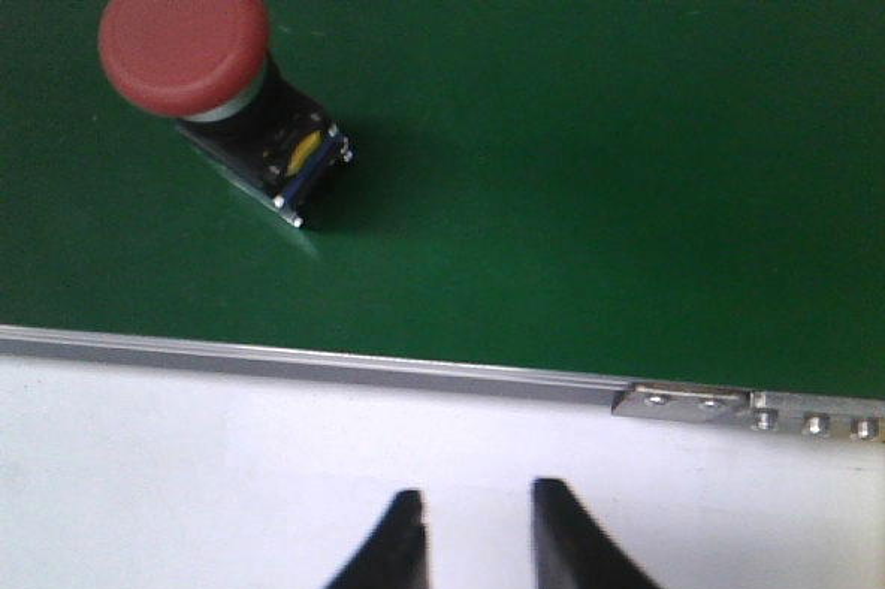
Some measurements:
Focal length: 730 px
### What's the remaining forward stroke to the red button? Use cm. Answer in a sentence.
That'd be 7.2cm.

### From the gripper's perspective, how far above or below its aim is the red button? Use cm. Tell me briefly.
About 7.2cm up.

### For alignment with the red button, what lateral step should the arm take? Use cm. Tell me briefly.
Just about 6.7cm to the left.

